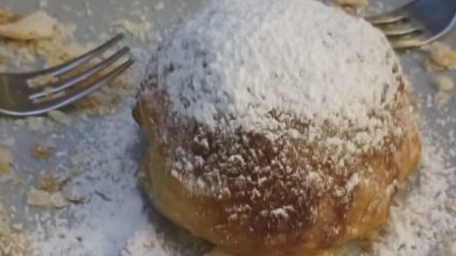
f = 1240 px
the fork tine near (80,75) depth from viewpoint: 413 mm
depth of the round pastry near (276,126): 357 mm
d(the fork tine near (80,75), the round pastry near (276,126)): 86 mm
